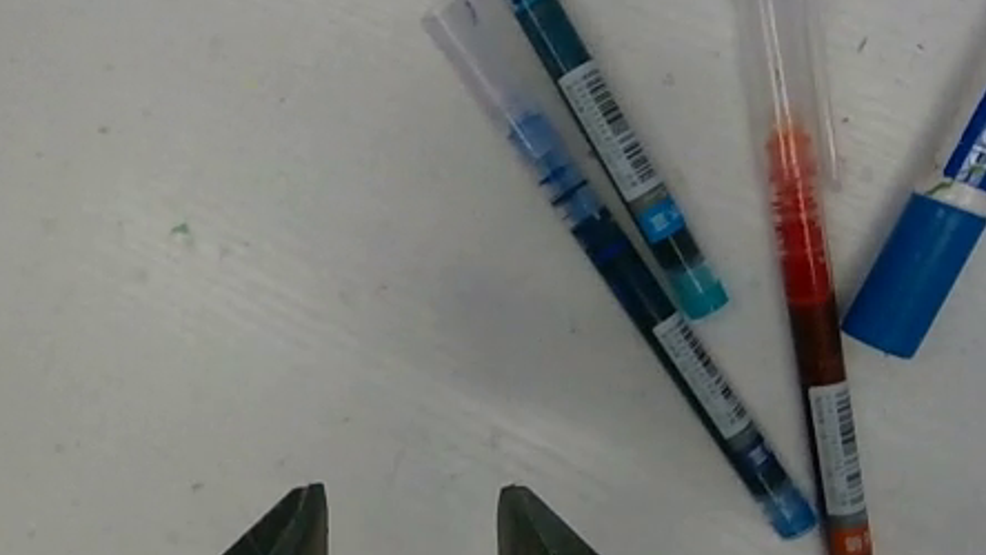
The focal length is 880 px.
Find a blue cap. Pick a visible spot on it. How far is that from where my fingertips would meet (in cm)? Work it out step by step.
Where the fingertips would meet: pixel (409, 456), depth ≈ 14.9 cm
Blue cap: pixel (924, 254), depth ≈ 17.8 cm
Forward = object depth - fingertip depth = 17.8 - 14.9 = 2.9 cm
Right of the fingertips ≈ 10.6 cm
Down from the fingertips ≈ -3.8 cm
Straight-line distance = √(forward² + right² + down²) = √(2.9² + 10.6² + (-3.8)²) = 11.6 cm
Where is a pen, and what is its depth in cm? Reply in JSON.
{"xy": [471, 25], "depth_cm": 19.7}
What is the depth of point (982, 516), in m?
0.195
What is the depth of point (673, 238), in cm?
19.6
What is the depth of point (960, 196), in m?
0.176
